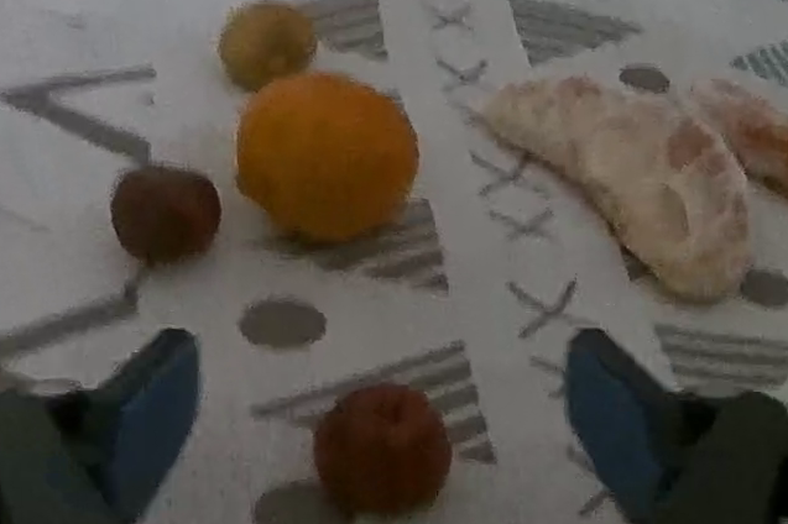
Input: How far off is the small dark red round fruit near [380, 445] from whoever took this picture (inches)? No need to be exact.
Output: 6
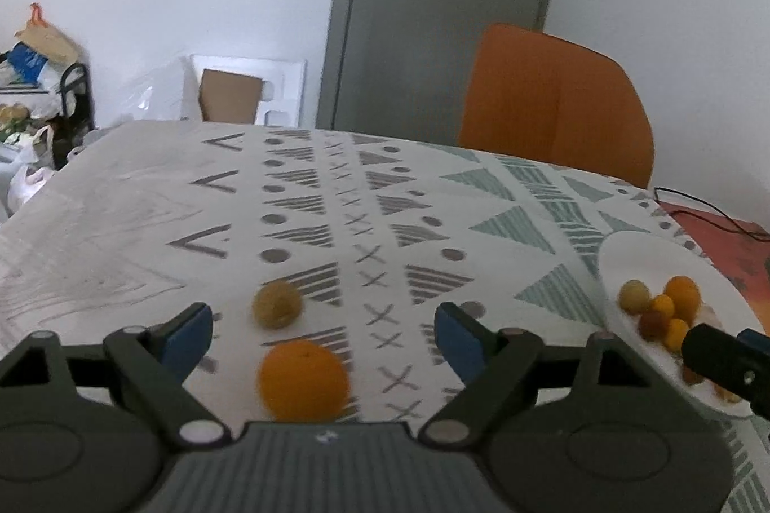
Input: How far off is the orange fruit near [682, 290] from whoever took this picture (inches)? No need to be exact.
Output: 10
